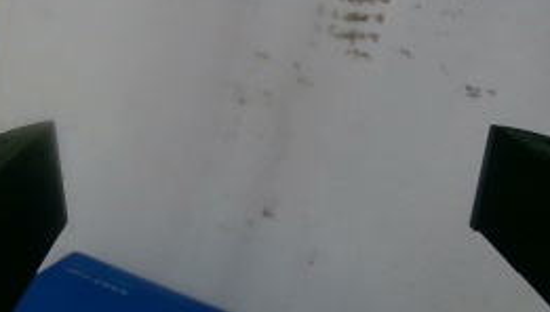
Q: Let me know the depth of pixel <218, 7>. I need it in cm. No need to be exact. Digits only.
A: 29
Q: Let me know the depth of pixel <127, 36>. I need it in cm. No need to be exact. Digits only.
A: 30
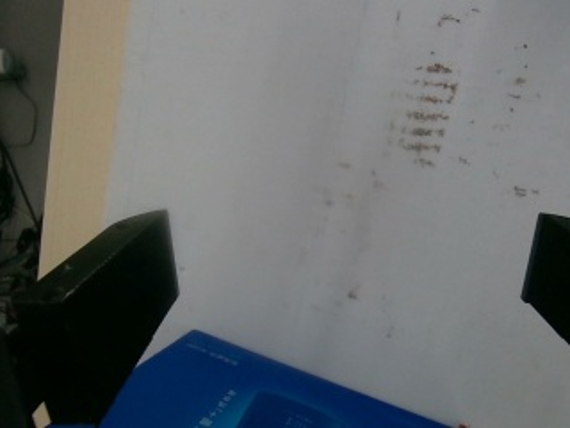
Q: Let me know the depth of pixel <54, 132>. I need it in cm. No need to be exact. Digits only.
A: 39
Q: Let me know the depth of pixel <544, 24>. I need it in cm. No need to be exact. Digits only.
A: 24
